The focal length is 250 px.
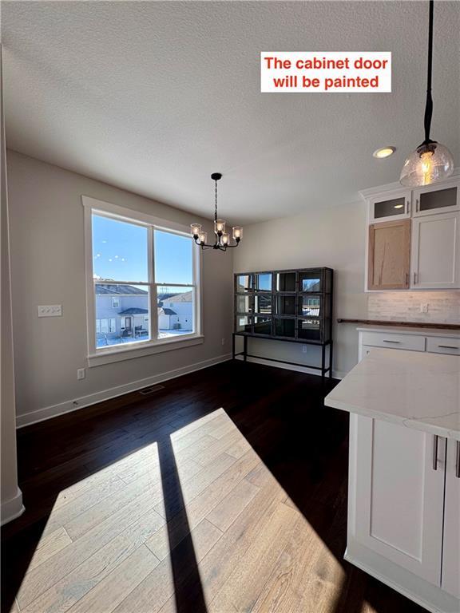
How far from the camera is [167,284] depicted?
3.88 m

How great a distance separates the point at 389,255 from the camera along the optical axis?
3.16 m

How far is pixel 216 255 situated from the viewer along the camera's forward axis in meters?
4.69

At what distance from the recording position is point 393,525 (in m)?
1.09

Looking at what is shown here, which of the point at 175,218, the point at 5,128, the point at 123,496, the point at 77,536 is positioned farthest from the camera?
the point at 175,218

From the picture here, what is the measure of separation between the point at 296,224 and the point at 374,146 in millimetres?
2012

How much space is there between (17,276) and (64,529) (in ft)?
7.10

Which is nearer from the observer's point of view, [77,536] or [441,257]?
[77,536]

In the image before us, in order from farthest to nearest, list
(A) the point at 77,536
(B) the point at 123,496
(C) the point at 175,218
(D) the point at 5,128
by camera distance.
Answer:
(C) the point at 175,218, (D) the point at 5,128, (B) the point at 123,496, (A) the point at 77,536

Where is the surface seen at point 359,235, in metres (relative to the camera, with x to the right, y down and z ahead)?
(1.92, -1.05, 3.70)

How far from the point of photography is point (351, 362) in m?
3.81

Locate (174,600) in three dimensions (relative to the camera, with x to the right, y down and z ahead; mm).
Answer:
(-240, 1273, 1083)

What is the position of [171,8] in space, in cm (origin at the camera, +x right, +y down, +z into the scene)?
(-29, -146, 122)

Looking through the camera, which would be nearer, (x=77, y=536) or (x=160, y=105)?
(x=77, y=536)

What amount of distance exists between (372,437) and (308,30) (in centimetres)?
205

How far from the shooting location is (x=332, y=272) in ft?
12.9

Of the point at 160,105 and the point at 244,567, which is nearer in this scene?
the point at 244,567

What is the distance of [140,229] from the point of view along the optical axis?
139 inches

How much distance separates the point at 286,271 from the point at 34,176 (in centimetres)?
327

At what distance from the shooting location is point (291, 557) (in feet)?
4.13

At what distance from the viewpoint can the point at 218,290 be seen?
478cm

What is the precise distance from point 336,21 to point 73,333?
332 cm

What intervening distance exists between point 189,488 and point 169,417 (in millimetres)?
1036
